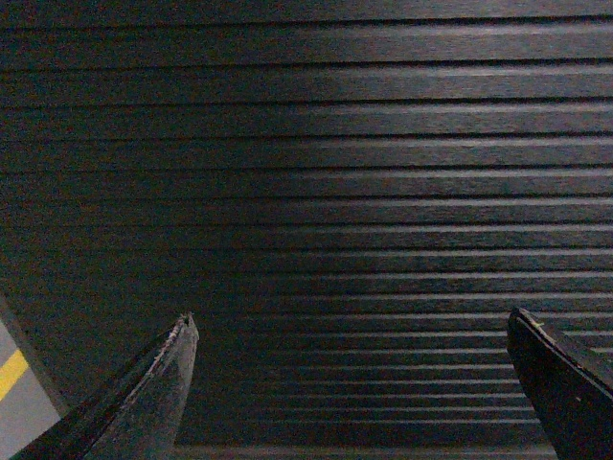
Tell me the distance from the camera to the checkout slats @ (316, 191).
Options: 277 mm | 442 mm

277 mm

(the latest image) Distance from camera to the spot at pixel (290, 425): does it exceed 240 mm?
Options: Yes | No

Yes

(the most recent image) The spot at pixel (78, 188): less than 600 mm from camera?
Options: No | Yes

Yes

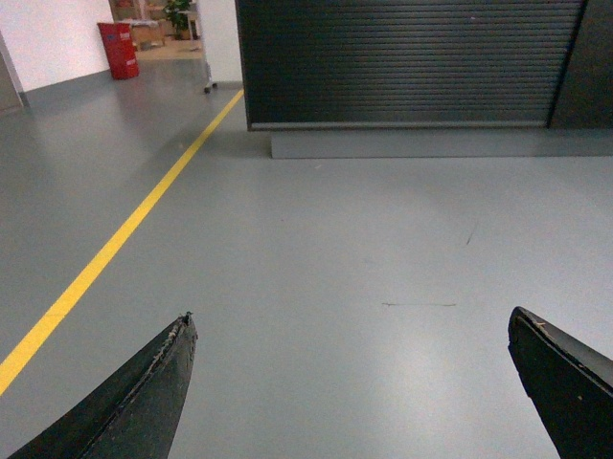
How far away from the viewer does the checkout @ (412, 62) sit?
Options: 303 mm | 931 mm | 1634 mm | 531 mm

1634 mm

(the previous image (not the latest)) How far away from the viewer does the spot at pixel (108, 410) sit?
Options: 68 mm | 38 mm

68 mm

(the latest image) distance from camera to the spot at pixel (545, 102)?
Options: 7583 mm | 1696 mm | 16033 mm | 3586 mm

1696 mm

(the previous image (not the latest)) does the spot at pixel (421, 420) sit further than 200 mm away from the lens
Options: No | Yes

Yes

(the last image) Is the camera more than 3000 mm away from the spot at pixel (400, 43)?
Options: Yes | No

No

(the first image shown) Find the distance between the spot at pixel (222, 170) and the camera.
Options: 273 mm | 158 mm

273 mm

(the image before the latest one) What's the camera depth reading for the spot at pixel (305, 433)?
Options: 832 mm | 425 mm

425 mm

